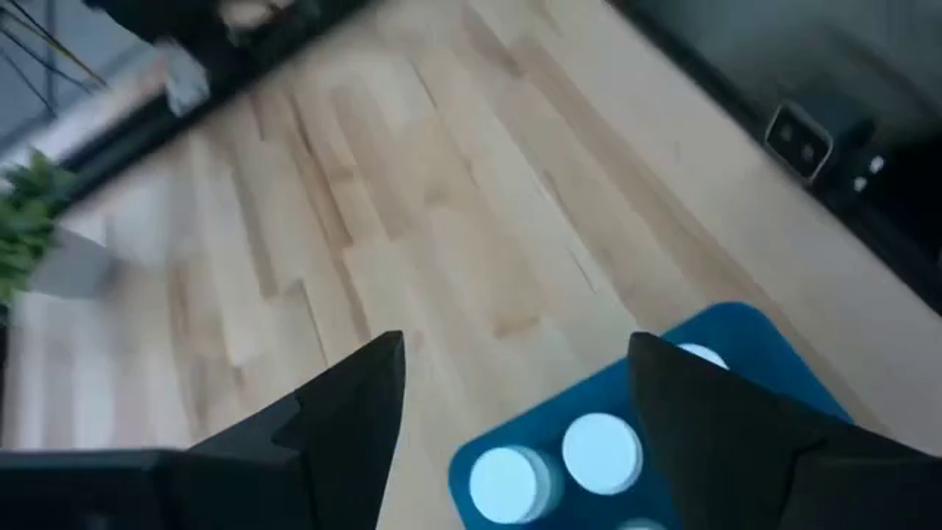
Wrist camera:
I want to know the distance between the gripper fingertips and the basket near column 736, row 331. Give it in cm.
19.5 centimetres.
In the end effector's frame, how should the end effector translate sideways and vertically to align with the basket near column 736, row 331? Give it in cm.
Right: 13.0 centimetres and down: 6.3 centimetres.
